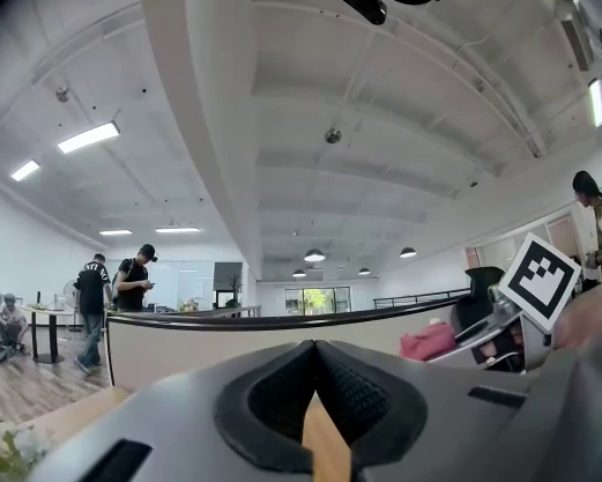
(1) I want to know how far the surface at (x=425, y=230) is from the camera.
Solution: I'd say 4.99 m.
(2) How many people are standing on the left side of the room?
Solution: Two people are standing on the left side.
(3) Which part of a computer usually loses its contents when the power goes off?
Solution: the RAM
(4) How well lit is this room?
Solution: brightly and evenly lit
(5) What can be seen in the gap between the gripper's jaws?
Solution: a tan, wood-coloured strip
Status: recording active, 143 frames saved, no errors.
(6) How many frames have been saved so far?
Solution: 143 frames have been saved.
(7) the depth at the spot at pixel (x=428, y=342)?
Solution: The depth is 0.16 m.
